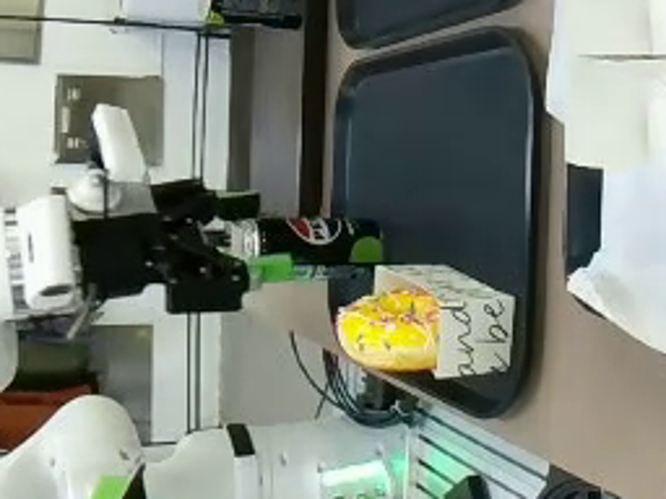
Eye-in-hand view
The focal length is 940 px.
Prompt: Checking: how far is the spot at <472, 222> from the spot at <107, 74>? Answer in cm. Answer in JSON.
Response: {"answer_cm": 390}

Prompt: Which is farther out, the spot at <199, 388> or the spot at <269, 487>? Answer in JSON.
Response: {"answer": "spot at <199, 388>"}

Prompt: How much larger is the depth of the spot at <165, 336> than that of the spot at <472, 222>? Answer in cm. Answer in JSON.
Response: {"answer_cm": 375}

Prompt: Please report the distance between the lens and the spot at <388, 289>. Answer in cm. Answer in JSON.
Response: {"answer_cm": 68}

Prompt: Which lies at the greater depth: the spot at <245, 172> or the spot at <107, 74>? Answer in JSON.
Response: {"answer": "spot at <107, 74>"}

